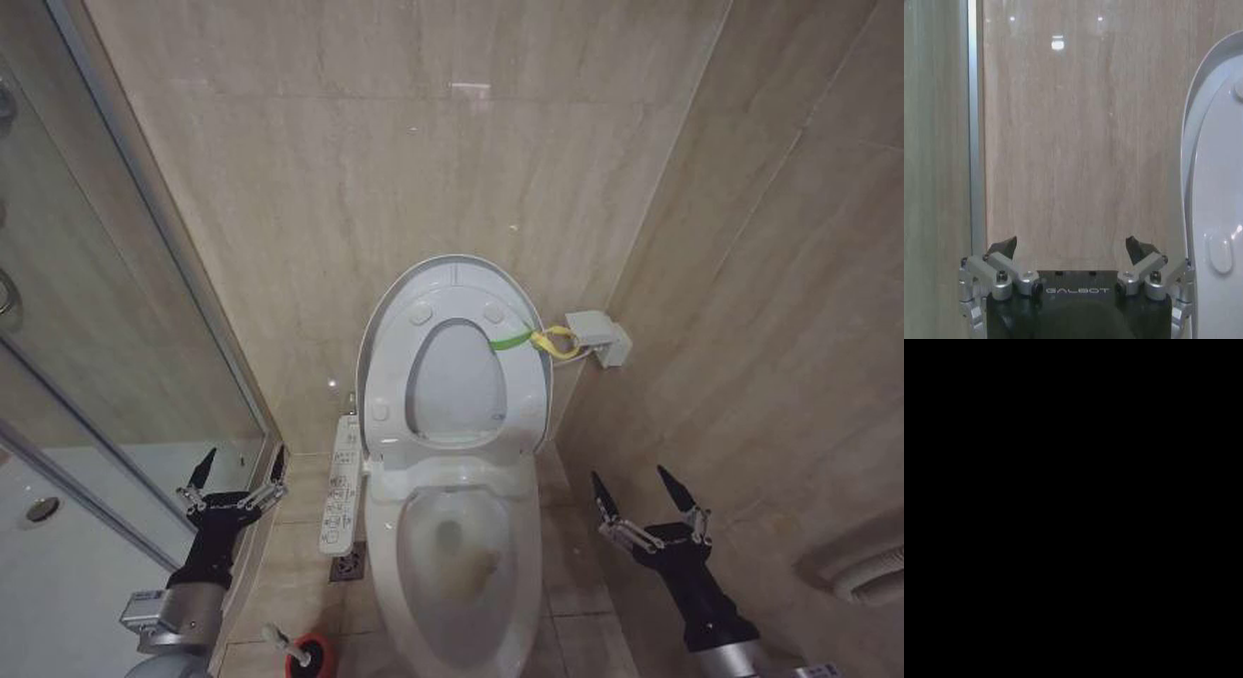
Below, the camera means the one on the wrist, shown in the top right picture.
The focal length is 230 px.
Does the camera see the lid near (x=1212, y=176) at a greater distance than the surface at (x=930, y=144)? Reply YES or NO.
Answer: NO
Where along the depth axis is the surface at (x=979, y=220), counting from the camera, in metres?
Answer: 0.608
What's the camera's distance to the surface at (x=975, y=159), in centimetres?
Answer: 60.6
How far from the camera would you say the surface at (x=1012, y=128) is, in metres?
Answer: 0.629
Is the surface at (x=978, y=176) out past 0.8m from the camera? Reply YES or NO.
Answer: NO
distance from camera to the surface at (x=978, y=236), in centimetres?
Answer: 60.6
